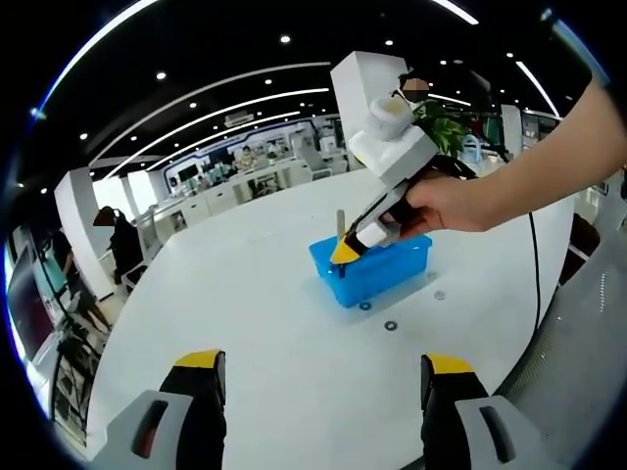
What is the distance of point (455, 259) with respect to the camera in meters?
0.32

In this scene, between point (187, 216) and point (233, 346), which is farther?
point (187, 216)

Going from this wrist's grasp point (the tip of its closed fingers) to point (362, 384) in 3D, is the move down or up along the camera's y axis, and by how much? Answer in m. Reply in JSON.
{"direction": "down", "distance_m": 0.080}

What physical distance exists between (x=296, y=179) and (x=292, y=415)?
2857 millimetres

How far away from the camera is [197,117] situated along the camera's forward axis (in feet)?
10.31

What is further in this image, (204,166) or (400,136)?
(204,166)

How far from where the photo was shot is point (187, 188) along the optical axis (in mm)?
4151

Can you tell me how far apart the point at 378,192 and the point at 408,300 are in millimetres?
541

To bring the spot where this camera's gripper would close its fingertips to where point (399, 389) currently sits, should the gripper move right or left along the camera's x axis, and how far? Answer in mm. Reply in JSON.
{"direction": "right", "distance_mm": 73}

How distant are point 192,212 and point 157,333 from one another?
2438 mm

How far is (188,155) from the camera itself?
4.24m

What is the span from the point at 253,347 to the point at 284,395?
91mm

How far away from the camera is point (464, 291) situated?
0.25 metres

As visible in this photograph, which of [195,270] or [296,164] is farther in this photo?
[296,164]

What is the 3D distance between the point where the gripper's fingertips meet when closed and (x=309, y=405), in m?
0.12

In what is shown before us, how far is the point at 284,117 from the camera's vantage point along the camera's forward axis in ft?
14.66

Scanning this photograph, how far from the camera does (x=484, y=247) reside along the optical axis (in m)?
0.33

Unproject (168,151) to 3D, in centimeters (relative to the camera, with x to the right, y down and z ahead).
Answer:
(-426.1, -280.7, 394.6)

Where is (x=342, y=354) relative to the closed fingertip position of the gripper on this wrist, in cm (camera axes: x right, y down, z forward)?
(1.8, 6.2, 10.9)

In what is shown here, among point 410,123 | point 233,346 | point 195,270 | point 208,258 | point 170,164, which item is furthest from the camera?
point 170,164

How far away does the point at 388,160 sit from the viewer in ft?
0.54

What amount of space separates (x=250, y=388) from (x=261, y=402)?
0.085 ft

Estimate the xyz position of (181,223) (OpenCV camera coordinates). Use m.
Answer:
(-2.767, -0.580, 3.289)

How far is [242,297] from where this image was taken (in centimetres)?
35.6

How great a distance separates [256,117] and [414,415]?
18.930ft

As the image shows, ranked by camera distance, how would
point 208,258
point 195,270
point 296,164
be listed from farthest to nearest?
point 296,164, point 208,258, point 195,270

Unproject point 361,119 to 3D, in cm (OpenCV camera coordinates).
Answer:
(56.4, -201.8, 261.5)
